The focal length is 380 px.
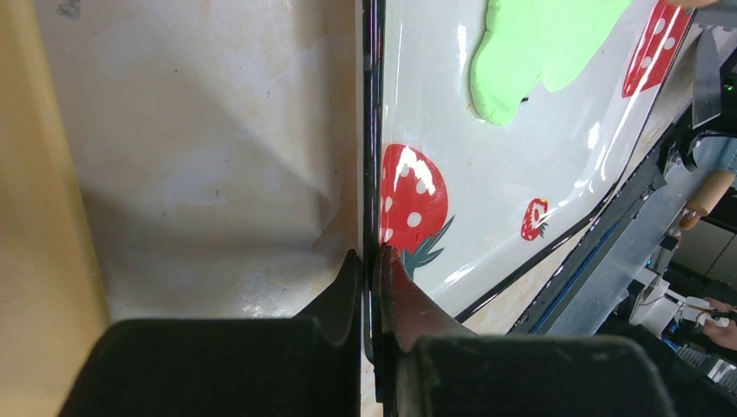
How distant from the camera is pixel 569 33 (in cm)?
17.5

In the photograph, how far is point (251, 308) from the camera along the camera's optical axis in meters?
0.133

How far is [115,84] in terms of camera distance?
78mm

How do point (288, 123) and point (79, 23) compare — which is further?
point (288, 123)

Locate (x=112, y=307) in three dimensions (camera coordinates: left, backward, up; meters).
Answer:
(0.071, -0.100, -0.027)

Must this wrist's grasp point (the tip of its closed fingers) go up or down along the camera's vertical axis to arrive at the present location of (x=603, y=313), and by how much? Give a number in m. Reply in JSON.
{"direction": "down", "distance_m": 0.188}

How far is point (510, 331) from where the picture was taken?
380mm

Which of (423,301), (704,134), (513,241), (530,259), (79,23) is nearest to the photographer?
(79,23)

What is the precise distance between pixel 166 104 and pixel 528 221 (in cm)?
23.4

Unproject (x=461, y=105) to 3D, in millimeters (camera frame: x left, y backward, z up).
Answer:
(-35, -152, 42)

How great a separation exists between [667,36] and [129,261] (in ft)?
1.132

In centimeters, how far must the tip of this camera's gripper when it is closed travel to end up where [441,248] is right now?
5.9

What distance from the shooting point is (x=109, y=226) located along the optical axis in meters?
0.090

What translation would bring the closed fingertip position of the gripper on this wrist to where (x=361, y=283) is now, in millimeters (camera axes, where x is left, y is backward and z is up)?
(4, 42, -2)

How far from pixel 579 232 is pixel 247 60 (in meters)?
0.368

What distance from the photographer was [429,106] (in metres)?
0.140

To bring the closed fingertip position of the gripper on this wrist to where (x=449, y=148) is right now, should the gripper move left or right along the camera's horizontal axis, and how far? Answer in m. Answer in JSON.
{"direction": "right", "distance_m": 0.032}

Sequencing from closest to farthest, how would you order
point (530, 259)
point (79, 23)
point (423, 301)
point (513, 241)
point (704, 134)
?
point (79, 23) < point (423, 301) < point (513, 241) < point (530, 259) < point (704, 134)

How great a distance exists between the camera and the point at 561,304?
1.455ft

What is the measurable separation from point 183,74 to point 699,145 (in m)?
0.590

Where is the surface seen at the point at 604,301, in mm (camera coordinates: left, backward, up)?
(-416, -674, -168)

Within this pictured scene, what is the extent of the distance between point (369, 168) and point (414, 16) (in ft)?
0.162

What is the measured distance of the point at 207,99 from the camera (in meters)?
0.091

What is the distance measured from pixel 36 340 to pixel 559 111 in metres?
0.236

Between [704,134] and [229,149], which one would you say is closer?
[229,149]

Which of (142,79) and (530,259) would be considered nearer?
(142,79)

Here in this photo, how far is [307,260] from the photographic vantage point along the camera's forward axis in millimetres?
140
